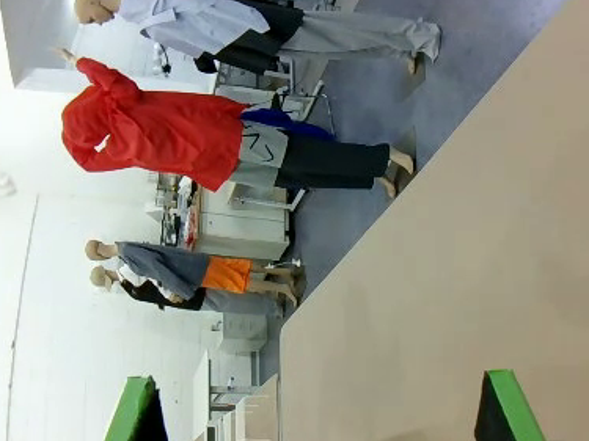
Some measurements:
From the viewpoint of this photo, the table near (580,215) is 43.9 centimeters away.
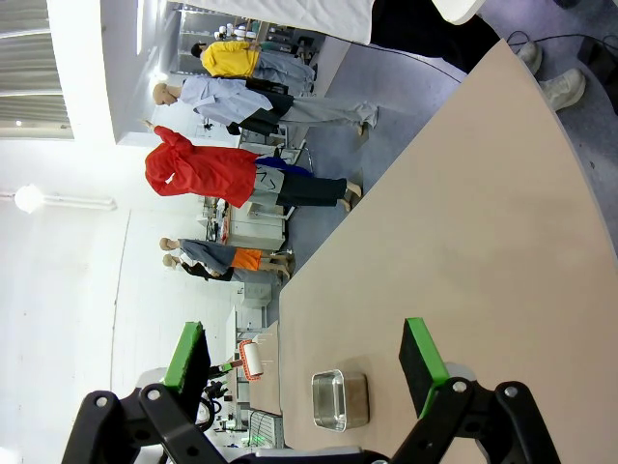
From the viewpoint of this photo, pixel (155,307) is 468.1 centimeters away.
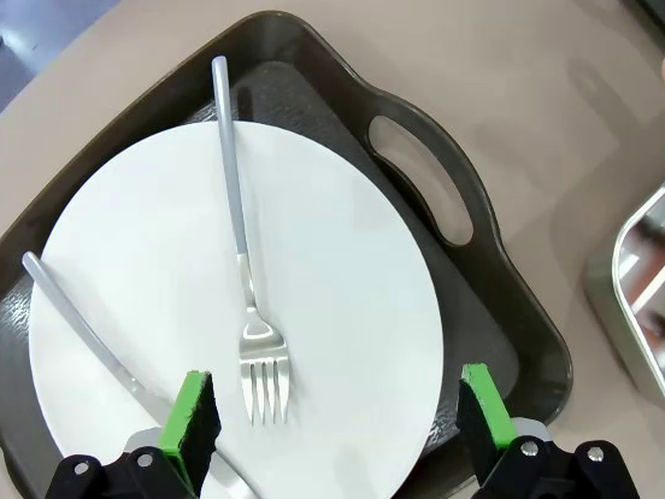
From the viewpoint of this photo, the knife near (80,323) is 23.4 centimeters away.
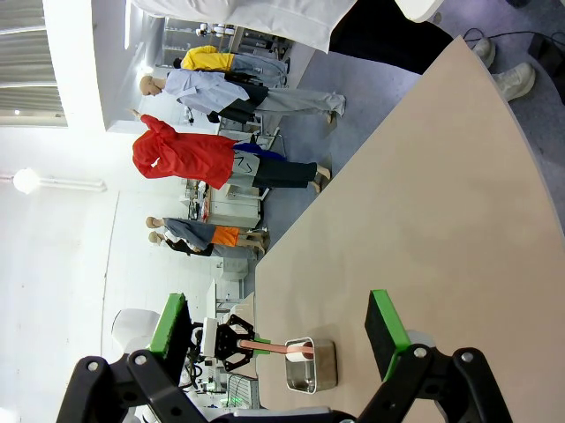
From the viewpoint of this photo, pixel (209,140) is 255.3 centimeters away.
